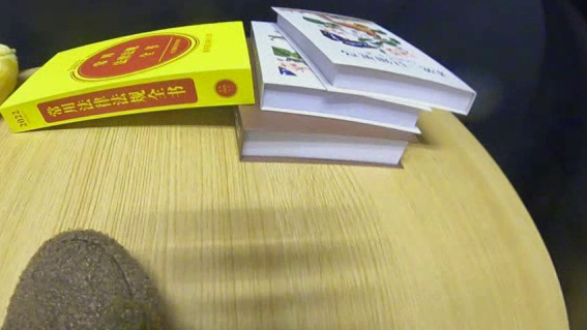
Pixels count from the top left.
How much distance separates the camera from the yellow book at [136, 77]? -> 27.1 cm
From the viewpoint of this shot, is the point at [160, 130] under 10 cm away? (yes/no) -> No
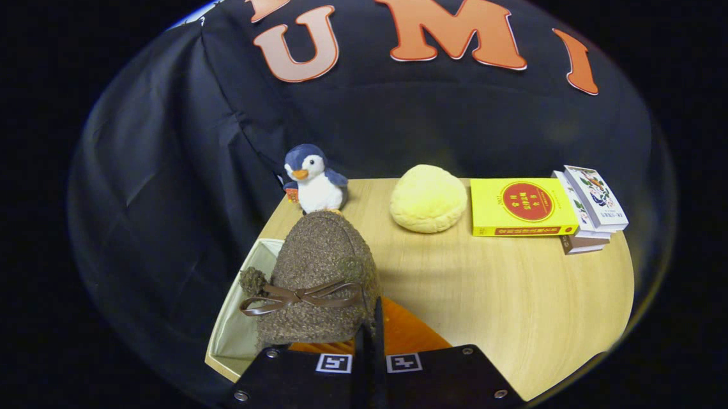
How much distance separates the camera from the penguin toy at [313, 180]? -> 49.2 cm
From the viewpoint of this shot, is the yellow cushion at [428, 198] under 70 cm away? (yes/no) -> Yes
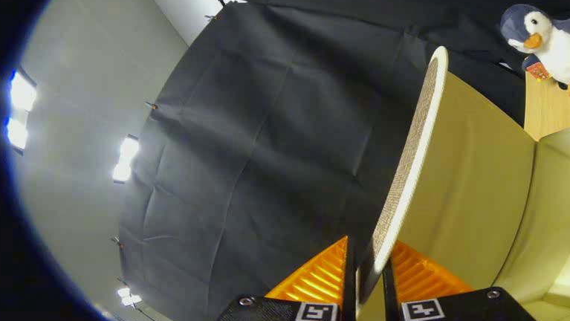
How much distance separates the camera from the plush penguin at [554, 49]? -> 16.1 cm
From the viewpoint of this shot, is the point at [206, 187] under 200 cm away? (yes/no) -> Yes
